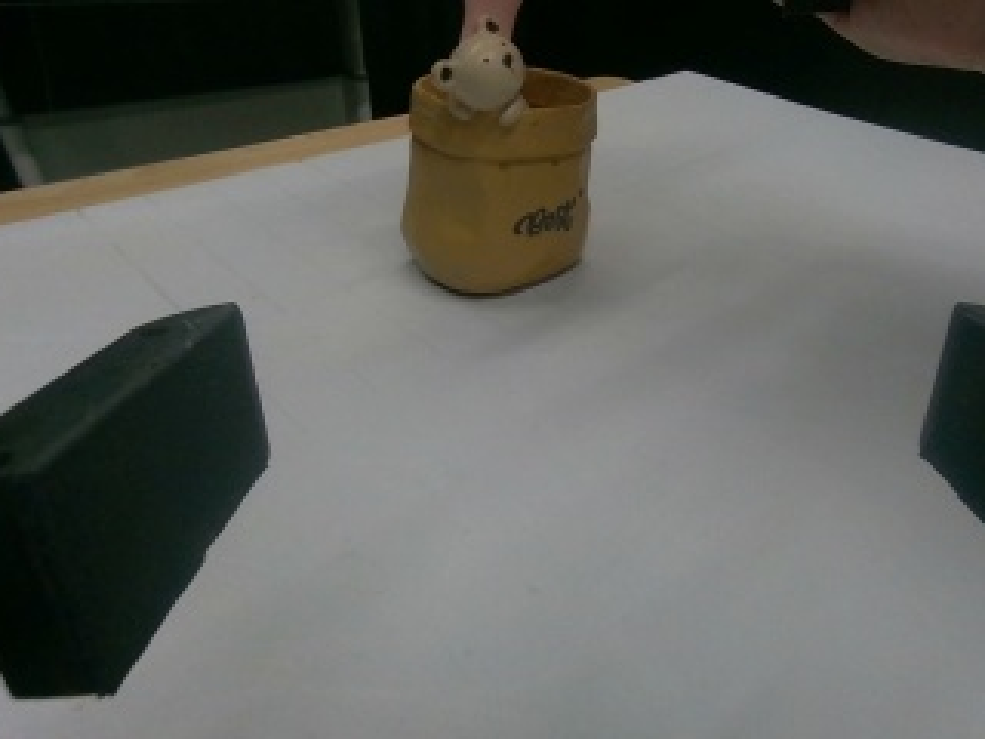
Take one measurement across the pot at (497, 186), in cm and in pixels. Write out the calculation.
True size ≈ 7.3 cm
Edges: (410, 150), (588, 163)
Apparent size = √((588 − 410)² + (163 − 150)²) = 178 px
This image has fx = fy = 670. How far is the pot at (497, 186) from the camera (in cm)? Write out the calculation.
Distance = focal length × true size / apparent size = 670 × 7.3 / 178 = 27.5 cm
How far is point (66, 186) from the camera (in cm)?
40.0
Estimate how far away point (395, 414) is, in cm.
22.6
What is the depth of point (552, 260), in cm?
29.6
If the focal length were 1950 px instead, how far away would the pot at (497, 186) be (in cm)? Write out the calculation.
Distance = focal length × true size / apparent size = 1950 × 7.3 / 178 = 80.0 cm
